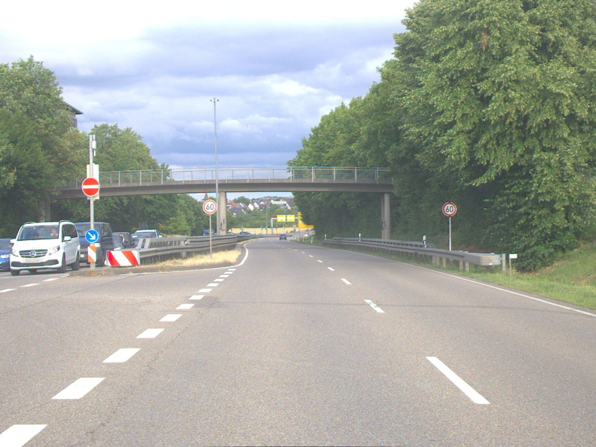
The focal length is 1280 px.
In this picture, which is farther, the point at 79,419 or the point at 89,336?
the point at 89,336

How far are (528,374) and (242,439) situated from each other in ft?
16.9

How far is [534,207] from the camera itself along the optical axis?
45.4m

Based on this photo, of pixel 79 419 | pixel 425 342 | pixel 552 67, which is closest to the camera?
pixel 79 419

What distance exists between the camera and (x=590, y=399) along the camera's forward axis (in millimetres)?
11516

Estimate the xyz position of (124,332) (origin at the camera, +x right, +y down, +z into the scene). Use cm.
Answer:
(-253, 157, 1859)

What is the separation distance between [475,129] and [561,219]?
441 centimetres

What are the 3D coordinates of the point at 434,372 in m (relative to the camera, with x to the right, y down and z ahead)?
(1.45, 1.58, 13.57)

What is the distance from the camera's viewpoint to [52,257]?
148 feet

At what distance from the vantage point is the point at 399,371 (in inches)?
534

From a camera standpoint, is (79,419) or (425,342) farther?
(425,342)

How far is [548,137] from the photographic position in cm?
4514

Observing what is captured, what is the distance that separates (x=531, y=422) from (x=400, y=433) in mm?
1230

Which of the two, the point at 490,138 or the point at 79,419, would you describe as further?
the point at 490,138

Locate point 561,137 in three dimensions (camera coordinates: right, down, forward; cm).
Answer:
(928, -301, 4491)

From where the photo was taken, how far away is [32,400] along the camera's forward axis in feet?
36.9

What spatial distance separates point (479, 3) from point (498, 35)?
5.15 ft

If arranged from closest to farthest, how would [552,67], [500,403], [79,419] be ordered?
[79,419] < [500,403] < [552,67]

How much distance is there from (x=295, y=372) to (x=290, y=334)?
462 cm

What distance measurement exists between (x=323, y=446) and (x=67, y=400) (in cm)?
326

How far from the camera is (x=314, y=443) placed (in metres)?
9.06

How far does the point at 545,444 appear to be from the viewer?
924 centimetres

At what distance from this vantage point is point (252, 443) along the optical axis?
357 inches
